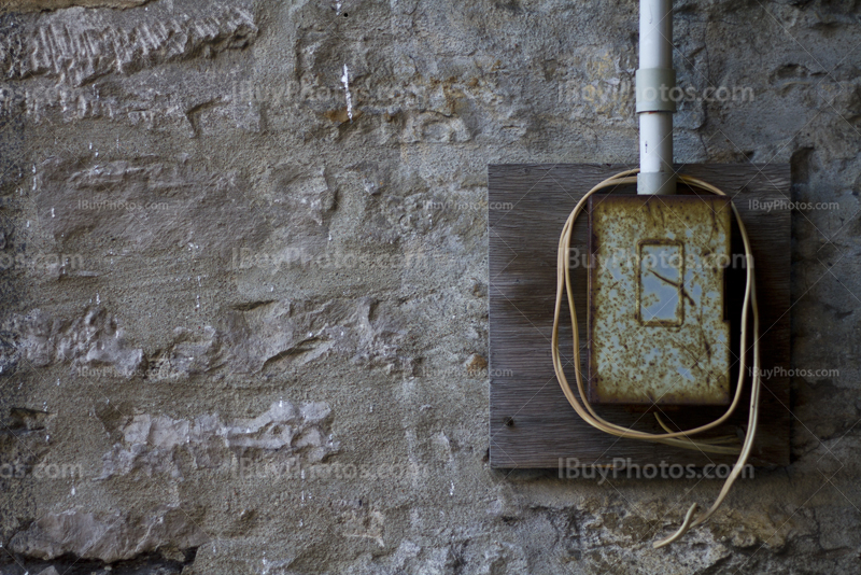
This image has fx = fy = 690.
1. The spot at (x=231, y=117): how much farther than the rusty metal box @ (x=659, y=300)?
about 0.100 m
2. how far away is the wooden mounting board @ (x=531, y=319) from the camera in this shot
about 0.717 m
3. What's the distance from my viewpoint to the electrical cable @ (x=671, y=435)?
about 0.670 m
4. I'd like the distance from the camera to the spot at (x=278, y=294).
about 0.741 m
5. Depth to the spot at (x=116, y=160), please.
about 0.744 m
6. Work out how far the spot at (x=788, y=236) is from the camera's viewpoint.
about 0.706 m
